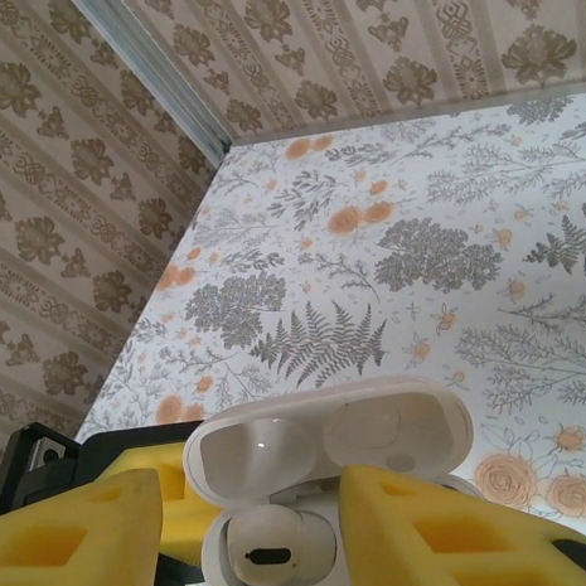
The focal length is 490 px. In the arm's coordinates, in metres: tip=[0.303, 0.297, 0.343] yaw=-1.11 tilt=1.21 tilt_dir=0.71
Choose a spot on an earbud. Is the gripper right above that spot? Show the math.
Earbud: at (272, 552)
Spot straight below the gripper: (283, 506)
Offset right in the image ≈ -0.004 m
Offset up in the image ≈ -0.008 m
Image right, in the arm's axes = (cos(yaw), sin(yaw)) = (cos(-1.11), sin(-1.11)) = (0.445, -0.896)
Image up, in the arm's axes = (-sin(yaw), cos(yaw)) = (0.896, 0.445)
Move = offset right × image right + offset up × image up = -0.004 × (0.445, -0.896) + (-0.008) × (0.896, 0.445) = (-0.009, 0.000) m
Goal = tip + move = (0.303, 0.297) + (-0.009, 0.000) = (0.294, 0.297) m
Distance to move = √((-0.009)² + 0.000²) = 0.009 m
Lined up (within 0.02 m)? 0.009 < 0.02, so yes
